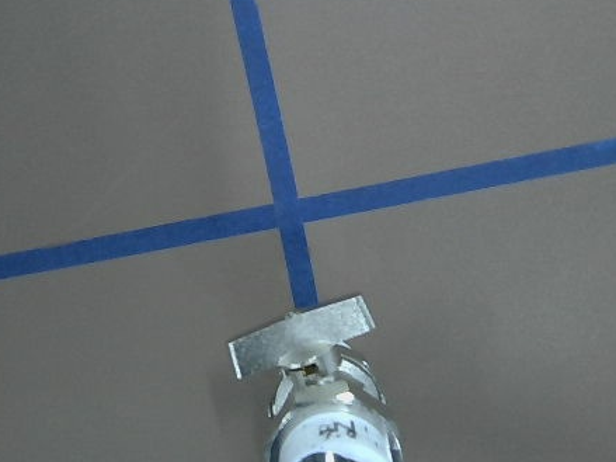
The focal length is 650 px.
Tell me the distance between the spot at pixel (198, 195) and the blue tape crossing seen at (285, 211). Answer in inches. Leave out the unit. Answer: 1.4
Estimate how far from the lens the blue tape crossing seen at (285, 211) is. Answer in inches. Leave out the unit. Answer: 10.2
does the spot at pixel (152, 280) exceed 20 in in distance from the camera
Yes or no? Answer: no
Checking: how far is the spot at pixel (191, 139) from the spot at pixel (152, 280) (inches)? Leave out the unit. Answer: 2.3
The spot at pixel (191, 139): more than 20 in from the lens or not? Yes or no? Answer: no
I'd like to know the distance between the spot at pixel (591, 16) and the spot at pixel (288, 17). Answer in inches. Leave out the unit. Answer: 4.6
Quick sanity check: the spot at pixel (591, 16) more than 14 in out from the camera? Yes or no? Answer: no
